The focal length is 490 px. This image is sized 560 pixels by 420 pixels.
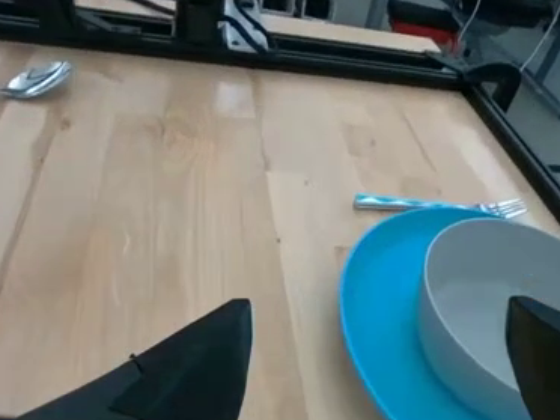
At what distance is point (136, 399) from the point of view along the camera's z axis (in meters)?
0.063

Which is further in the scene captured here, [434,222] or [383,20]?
[383,20]

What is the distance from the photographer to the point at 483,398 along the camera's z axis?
27.1 centimetres

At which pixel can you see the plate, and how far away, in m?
(390, 368), 0.306 m

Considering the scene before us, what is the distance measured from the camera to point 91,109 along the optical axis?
19.36 inches

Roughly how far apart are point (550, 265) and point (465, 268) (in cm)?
6.6

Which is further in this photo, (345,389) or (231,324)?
(345,389)

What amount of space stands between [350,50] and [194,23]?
21.0 cm

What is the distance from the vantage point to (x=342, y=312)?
30.3cm

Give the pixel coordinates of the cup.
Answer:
(467,300)

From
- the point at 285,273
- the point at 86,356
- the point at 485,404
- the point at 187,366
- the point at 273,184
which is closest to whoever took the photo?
the point at 187,366

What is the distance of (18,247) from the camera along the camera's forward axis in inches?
13.90

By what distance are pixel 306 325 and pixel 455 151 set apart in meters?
0.317

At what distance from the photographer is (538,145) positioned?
237.9 centimetres

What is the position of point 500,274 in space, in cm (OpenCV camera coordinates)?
(17.7, 5.2, 37.1)

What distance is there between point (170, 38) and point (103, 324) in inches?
15.27

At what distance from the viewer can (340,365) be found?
316 mm

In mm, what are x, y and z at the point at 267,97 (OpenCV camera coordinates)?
(-13, -128, 563)

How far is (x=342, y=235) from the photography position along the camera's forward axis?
1.350 ft
